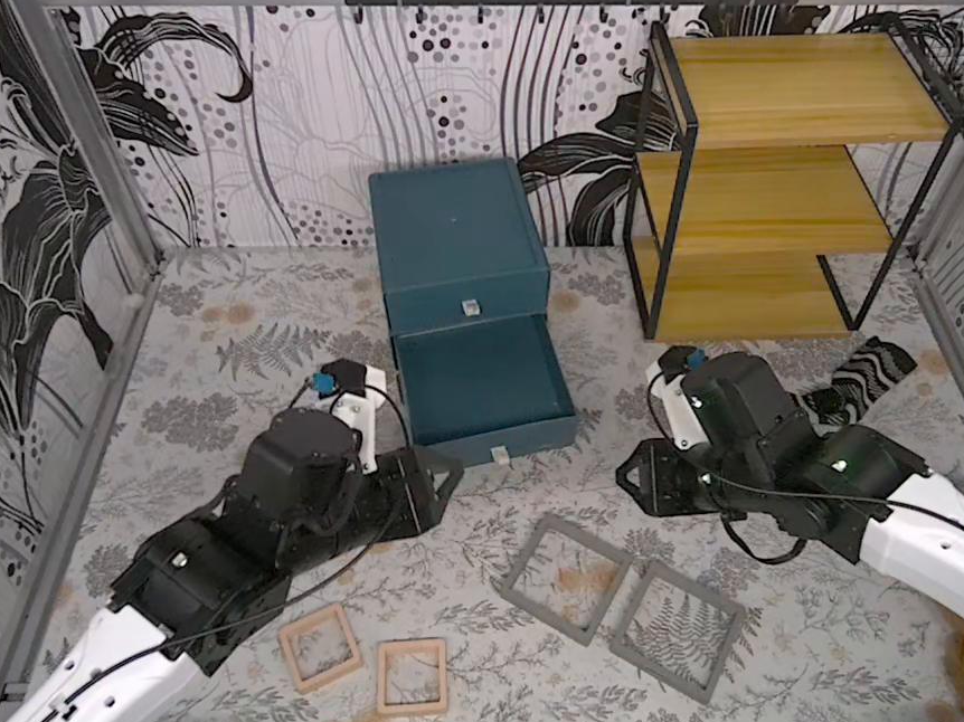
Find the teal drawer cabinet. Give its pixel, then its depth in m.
(433, 224), 0.966 m
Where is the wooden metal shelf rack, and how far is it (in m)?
(747, 174), 1.075 m
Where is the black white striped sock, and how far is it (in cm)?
(873, 363), 107.1 cm
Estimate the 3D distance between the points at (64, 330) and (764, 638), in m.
0.922
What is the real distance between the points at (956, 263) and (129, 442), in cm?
118.8
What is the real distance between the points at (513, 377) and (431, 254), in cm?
18.6
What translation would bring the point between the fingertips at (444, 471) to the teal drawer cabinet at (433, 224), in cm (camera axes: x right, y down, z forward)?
-2.8, -24.9, 24.1
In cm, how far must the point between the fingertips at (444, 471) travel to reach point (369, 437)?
10.8
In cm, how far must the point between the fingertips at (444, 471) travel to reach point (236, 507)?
22.6
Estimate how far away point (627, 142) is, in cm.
112.7
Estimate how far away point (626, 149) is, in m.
1.135
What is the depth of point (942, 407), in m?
1.057
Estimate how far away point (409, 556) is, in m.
0.934
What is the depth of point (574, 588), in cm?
90.4
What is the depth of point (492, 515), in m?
0.965
